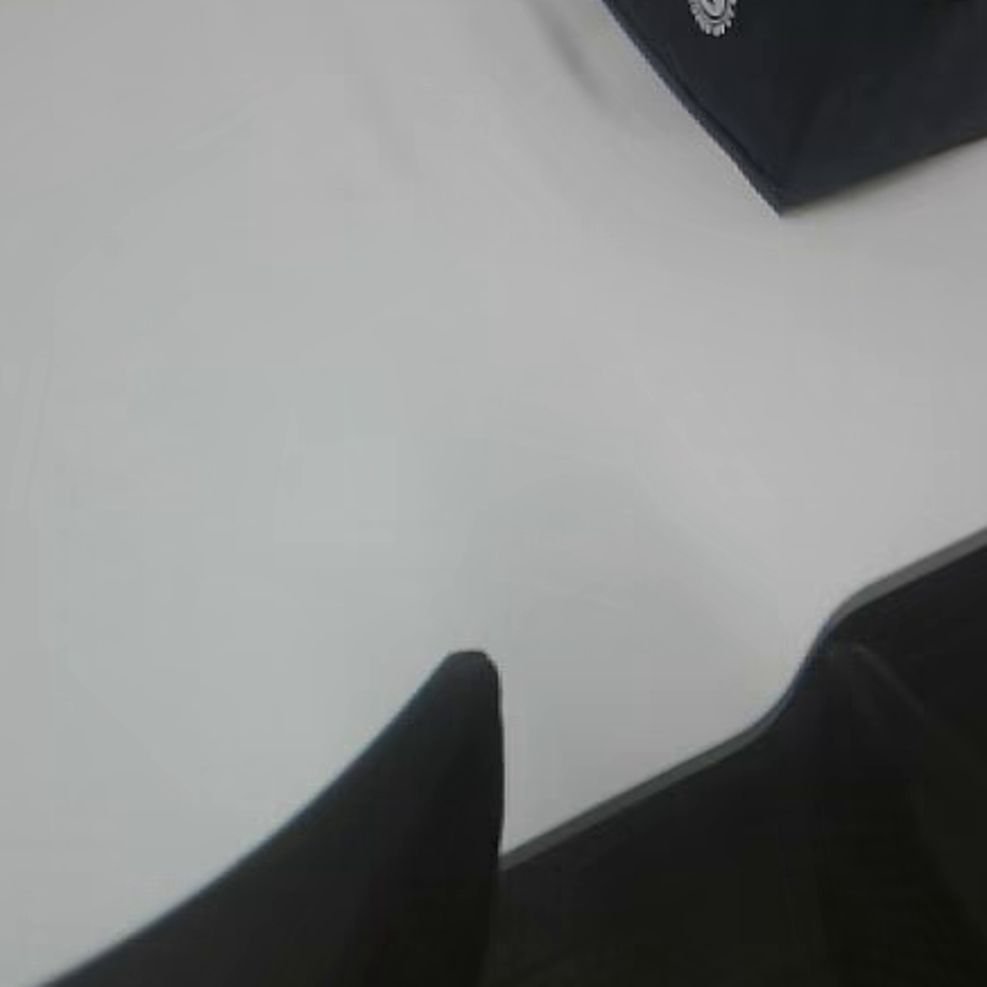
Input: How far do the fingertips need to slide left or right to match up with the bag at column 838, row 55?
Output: Around 7.0 cm right.
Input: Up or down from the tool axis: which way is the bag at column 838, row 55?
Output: Move the gripper up.
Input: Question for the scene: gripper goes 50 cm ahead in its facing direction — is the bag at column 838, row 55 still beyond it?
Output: no
